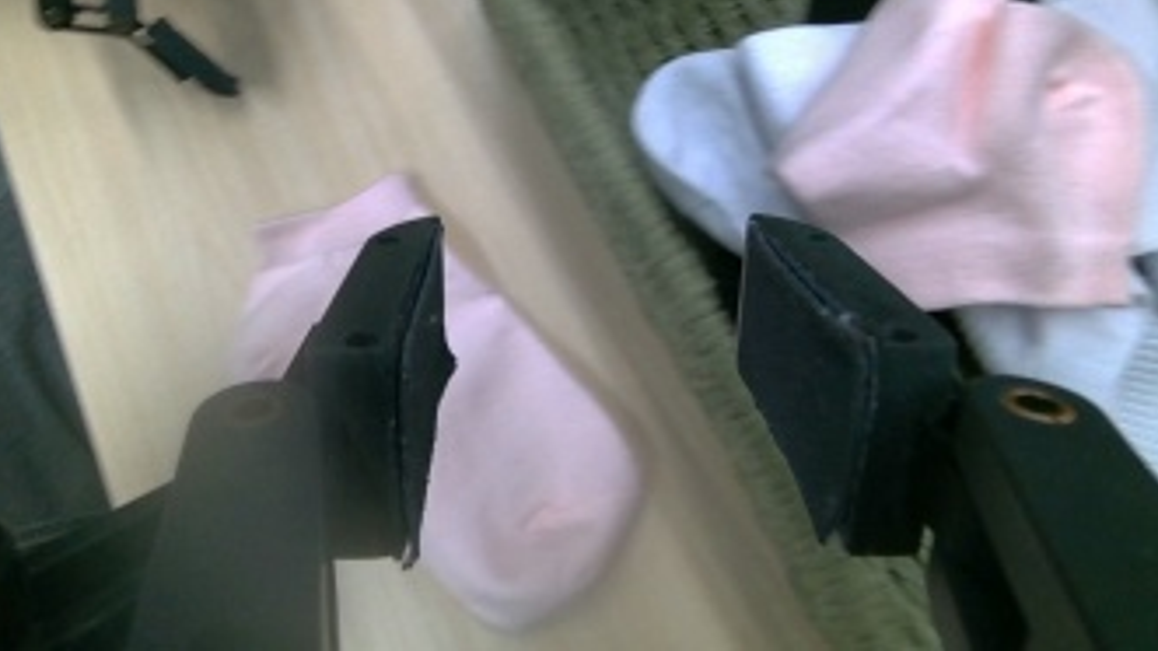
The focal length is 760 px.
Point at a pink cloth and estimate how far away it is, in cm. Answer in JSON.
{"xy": [956, 155], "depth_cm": 19.2}
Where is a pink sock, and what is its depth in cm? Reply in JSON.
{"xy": [537, 474], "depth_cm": 25.7}
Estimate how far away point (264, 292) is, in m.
0.291
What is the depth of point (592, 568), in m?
0.246
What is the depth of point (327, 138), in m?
0.301
